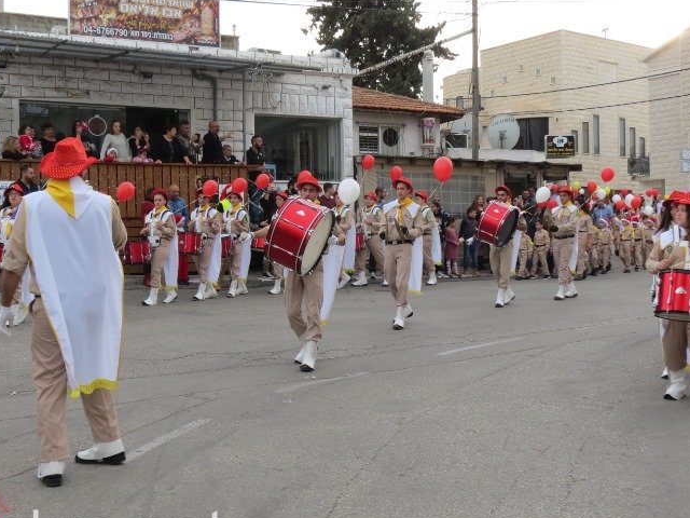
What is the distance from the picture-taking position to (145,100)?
869 inches

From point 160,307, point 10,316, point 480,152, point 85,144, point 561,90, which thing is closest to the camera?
point 10,316

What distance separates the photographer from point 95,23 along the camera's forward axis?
20345 millimetres

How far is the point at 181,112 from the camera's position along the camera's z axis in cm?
2274

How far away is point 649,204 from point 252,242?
15.9m

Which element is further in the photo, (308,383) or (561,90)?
(561,90)

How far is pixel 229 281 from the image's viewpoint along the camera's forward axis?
67.6 ft

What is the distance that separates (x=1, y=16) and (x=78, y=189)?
61.1 feet

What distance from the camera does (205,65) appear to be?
850 inches

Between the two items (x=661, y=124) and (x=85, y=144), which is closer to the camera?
(x=85, y=144)

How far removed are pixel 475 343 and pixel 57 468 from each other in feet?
22.7

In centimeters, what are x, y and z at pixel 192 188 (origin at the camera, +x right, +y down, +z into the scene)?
(-328, -152, 2046)

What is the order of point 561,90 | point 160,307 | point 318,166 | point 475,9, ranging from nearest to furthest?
point 160,307 → point 318,166 → point 475,9 → point 561,90

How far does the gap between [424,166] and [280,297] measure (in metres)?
10.5

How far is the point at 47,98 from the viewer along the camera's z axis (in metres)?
20.9

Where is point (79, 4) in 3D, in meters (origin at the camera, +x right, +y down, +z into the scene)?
(-5.60, -5.35, 20.06)

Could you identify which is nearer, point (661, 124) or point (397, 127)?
point (397, 127)

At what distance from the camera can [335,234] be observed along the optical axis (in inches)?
440

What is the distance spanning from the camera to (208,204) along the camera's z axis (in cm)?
1771

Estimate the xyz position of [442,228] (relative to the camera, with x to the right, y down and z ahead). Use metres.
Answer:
(2.42, -0.76, 23.67)

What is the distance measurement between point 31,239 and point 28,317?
9.11 m

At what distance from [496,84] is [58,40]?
3333 centimetres

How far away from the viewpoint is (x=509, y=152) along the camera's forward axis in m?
37.6
